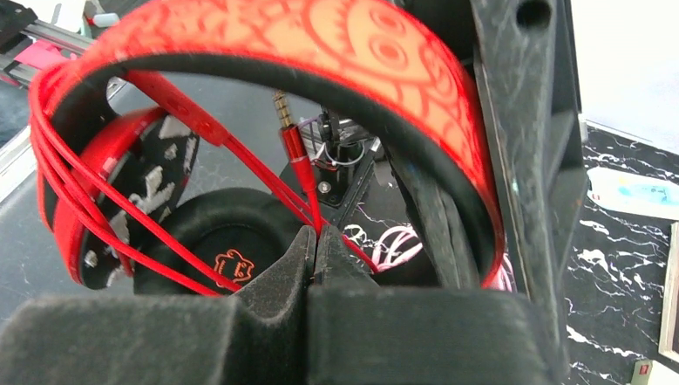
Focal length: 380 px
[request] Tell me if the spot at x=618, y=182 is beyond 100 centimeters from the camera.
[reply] Nope
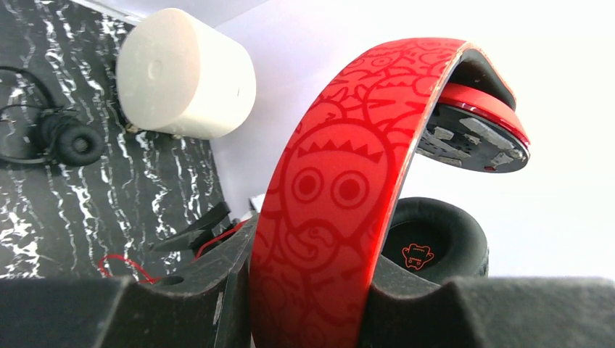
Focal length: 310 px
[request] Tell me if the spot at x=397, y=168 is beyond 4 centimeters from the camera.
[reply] Yep
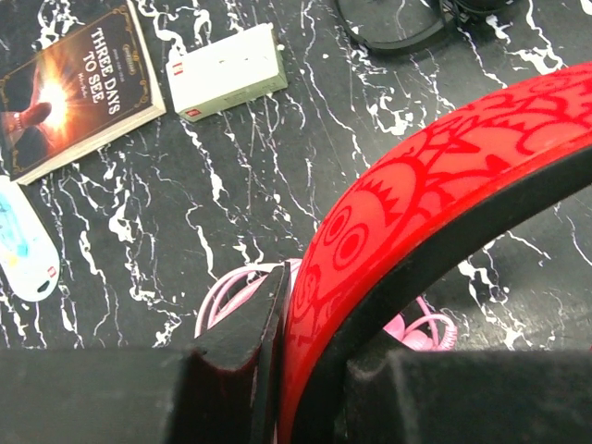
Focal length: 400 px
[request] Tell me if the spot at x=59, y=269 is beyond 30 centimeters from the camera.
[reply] Yep
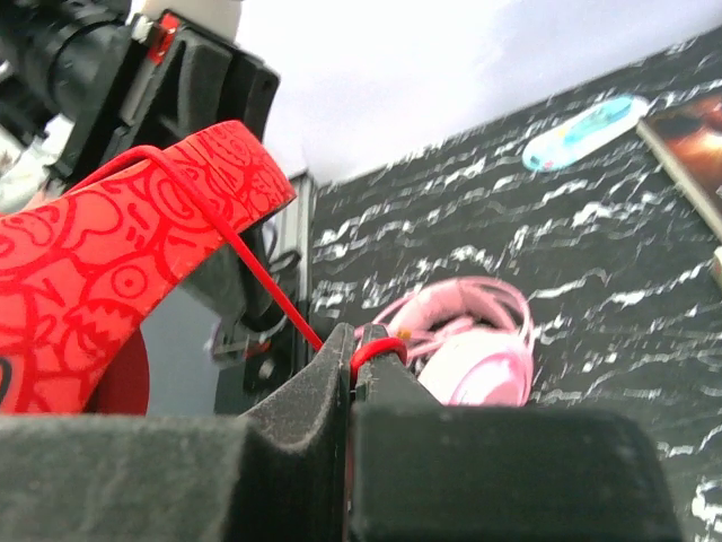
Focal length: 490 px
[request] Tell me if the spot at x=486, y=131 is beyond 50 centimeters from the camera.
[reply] Yep
